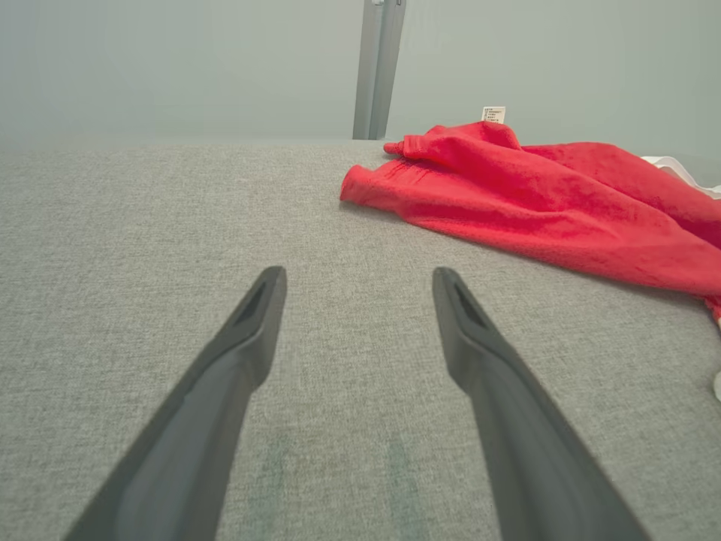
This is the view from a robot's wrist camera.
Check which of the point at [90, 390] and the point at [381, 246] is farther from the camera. the point at [381, 246]
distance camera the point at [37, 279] 18.1 cm
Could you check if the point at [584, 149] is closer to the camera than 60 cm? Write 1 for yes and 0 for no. 1
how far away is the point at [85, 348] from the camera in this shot 15.7 cm
